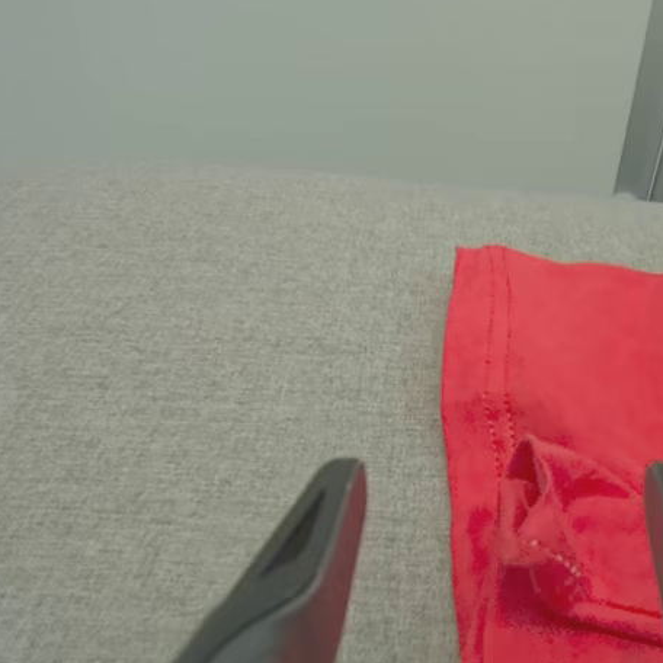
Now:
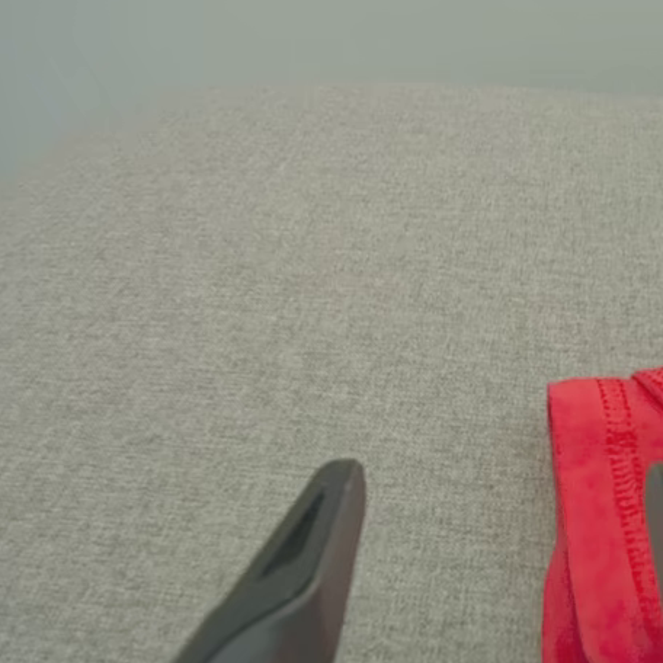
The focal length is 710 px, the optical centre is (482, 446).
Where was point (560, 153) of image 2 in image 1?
[381, 317]
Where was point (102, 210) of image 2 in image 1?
out of view
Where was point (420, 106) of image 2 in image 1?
[212, 234]
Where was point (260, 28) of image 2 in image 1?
[70, 86]
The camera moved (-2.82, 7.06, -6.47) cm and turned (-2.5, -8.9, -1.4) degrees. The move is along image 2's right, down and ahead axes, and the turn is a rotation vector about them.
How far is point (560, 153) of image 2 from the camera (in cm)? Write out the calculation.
In image 1: (381, 317)
Lens distortion: small
Without the rotation = (381, 317) rotated by (2.5, 8.9, 1.4) degrees = (495, 285)
Shift in y = 285 − 153 = 132 px
Pixels from centre = 285 − 446 = -161 px
Depth = (focal length × move down − pixels from centre × move ahead) / shift = (710 × 7.06 − (-161) × (-6.47)) / 132 = (5012.6 − 1041.67) / 132 = 3970.93 / 132 = 30.1 cm
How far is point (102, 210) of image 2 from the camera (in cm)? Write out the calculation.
In image 1: out of view, so can't triangulate
Depth by eye ≈ 27.7 cm
